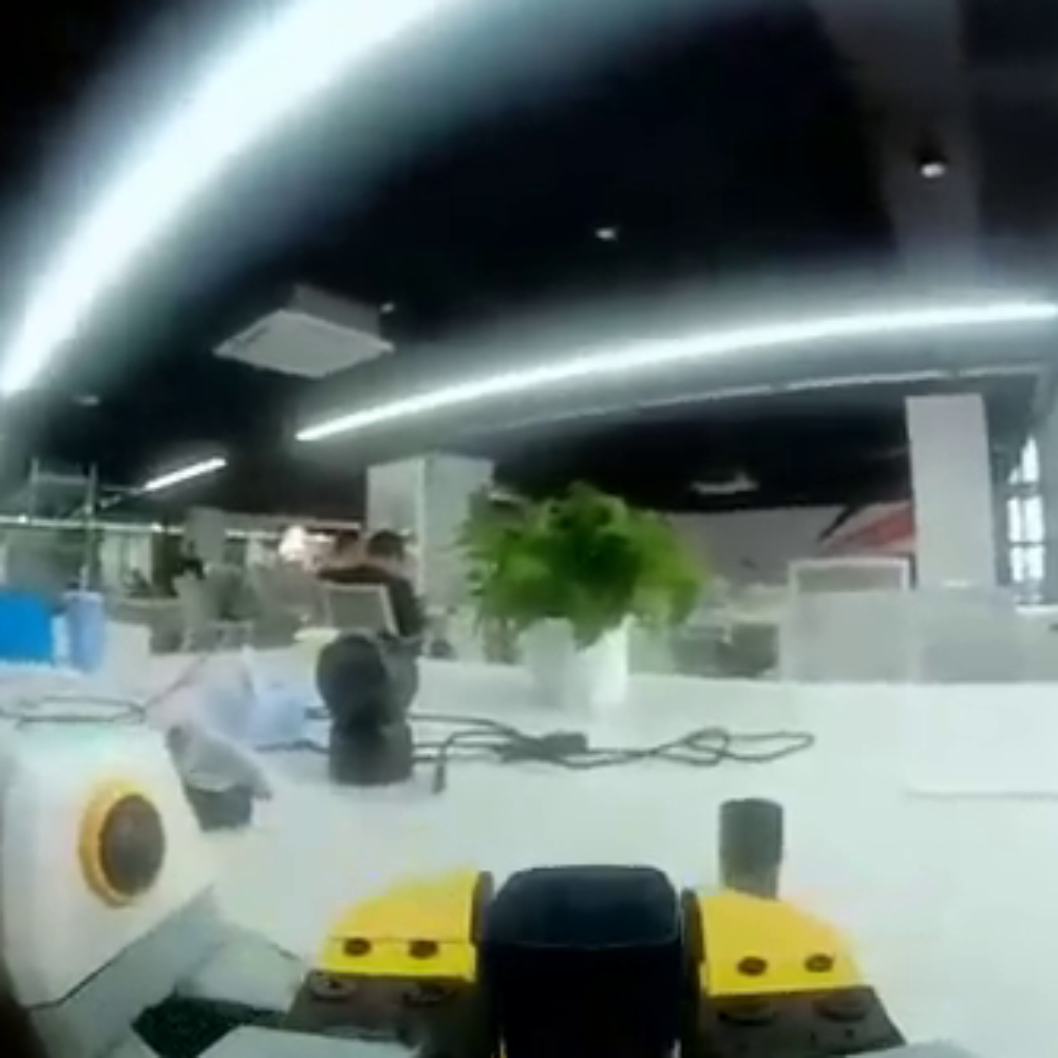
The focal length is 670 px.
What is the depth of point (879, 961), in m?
0.258
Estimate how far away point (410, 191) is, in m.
2.501
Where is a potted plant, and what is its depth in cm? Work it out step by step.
Position in the image: (578, 565)
Endpoints: (518, 638), (626, 505)
Apparent size = sqrt((626 - 518)**2 + (638 - 505)**2) = 171 px
Real size ~ 23.5 cm
Depth = focal length * real size / apparent size = 670 * 23.5 / 171 = 92.1 cm
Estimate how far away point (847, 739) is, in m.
0.681
